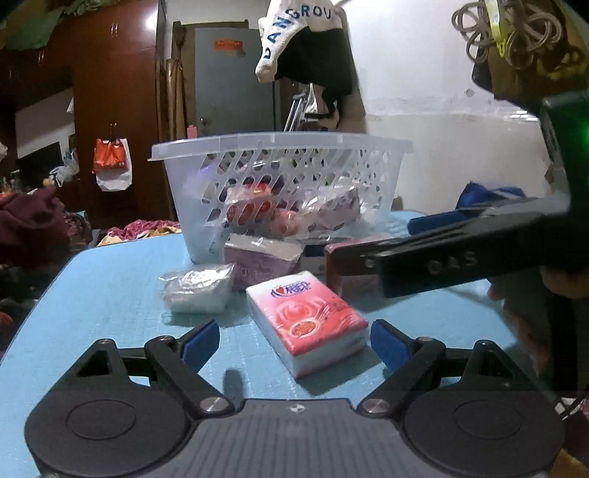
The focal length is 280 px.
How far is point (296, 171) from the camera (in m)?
0.25
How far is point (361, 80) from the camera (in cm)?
108.3
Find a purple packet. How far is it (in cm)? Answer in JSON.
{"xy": [263, 259], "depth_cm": 21.5}
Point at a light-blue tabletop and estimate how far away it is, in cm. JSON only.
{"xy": [110, 294], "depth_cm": 22.7}
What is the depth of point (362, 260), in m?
0.16
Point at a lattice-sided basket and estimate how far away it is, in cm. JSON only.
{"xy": [279, 172], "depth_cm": 24.6}
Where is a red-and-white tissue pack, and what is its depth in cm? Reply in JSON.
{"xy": [307, 321], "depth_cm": 15.2}
